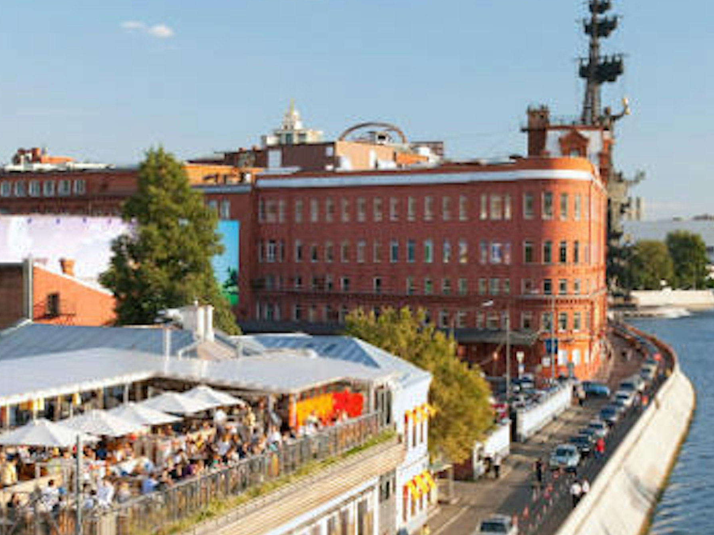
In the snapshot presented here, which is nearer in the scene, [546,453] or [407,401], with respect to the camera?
[407,401]

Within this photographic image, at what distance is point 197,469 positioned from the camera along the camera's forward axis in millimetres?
28642

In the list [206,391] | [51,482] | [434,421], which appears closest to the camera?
[51,482]

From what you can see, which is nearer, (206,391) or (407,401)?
(206,391)

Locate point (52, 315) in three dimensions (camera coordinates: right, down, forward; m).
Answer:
(-15.66, 2.49, 60.95)

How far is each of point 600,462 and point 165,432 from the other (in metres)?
31.0

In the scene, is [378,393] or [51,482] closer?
[51,482]

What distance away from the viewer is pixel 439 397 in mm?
53769

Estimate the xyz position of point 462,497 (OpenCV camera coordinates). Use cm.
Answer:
(463, 1019, 5291)

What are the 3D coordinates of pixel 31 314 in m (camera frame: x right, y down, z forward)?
(-15.75, 2.28, 57.29)

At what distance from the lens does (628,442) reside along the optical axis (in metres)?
62.6

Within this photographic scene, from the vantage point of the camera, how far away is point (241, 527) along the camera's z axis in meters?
28.8

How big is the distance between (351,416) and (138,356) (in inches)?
300

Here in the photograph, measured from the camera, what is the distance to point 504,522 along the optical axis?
143ft

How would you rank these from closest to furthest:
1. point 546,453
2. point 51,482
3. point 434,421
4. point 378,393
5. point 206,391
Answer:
point 51,482
point 206,391
point 378,393
point 434,421
point 546,453

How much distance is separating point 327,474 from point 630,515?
82.4ft

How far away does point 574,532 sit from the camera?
1724 inches

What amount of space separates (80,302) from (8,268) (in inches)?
232

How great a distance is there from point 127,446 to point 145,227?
37554 mm

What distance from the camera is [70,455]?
1180 inches

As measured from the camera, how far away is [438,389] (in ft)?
178

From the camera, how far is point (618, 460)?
57.6 metres

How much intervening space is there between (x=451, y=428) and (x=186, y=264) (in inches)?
849
